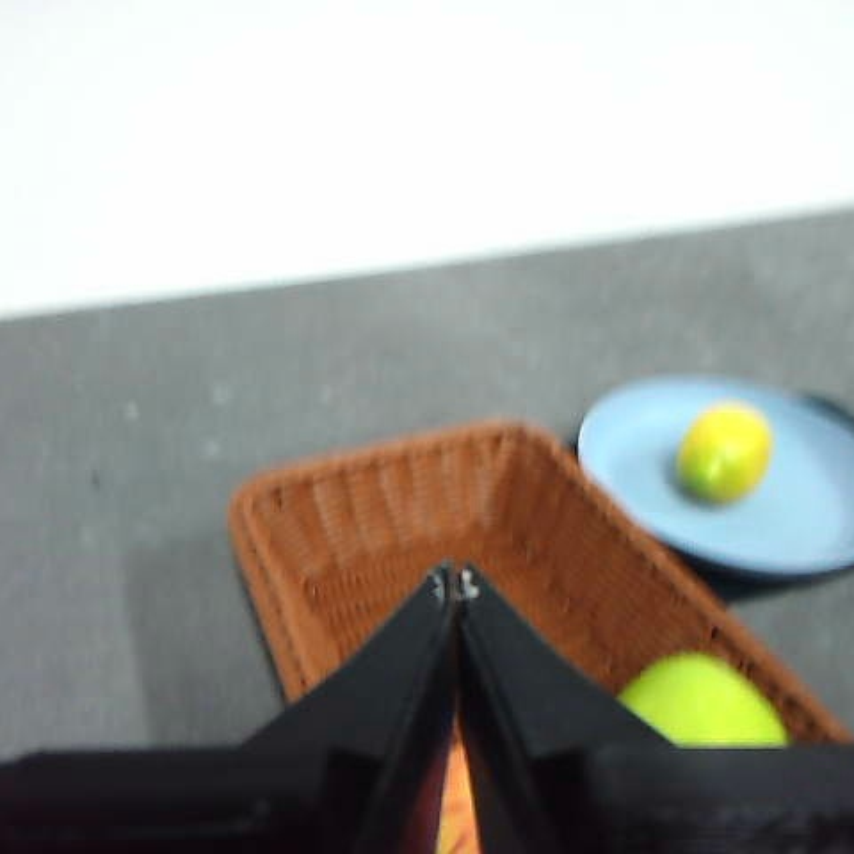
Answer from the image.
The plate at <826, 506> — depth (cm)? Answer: I'd estimate 52.9 cm.
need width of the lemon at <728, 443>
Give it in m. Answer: roughly 0.052 m
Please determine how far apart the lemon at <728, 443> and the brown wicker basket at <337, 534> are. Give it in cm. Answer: I'd say 24.8 cm.
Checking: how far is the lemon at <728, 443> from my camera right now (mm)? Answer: The lemon at <728, 443> sits about 506 mm away.
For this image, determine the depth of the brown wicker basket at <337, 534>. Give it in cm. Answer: It's 46.1 cm away.
